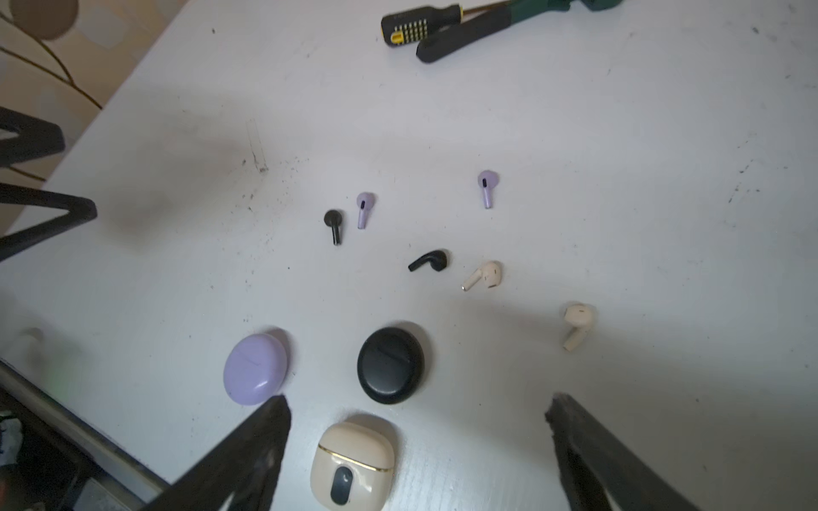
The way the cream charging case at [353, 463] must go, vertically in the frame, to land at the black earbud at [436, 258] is up.
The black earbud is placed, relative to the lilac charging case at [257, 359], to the right in this shot.
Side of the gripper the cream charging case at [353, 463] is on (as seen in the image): left
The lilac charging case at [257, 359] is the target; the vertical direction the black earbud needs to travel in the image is down.
